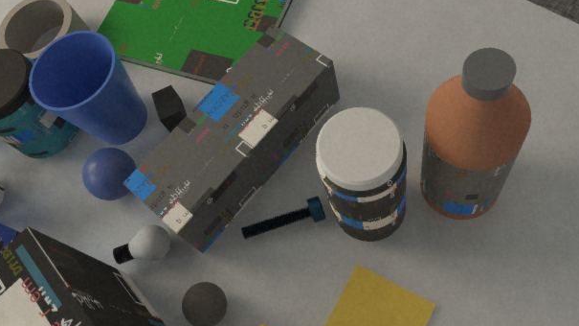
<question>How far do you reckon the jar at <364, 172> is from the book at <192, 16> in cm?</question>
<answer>34.6</answer>
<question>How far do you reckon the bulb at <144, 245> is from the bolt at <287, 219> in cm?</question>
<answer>13.4</answer>
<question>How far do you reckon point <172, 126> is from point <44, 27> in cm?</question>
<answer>24.7</answer>
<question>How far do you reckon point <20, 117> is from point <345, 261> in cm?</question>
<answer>34.3</answer>
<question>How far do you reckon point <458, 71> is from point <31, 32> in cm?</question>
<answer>50.7</answer>
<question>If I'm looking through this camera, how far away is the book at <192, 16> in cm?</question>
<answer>61.9</answer>
